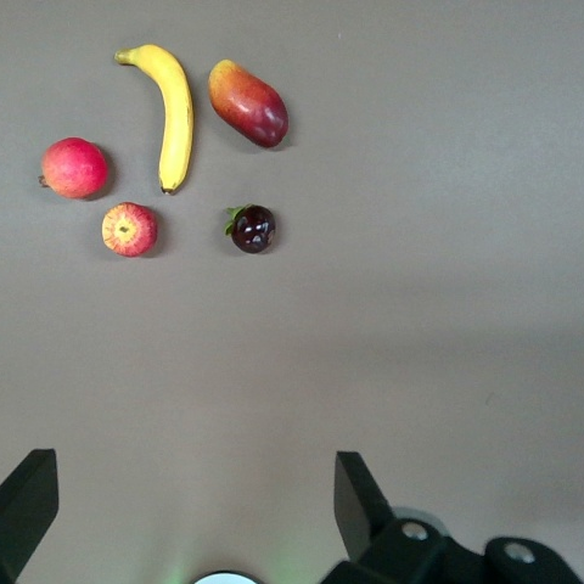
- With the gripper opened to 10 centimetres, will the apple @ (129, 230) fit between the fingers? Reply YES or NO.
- YES.
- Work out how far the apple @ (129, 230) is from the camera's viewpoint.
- Approximately 58.7 centimetres.
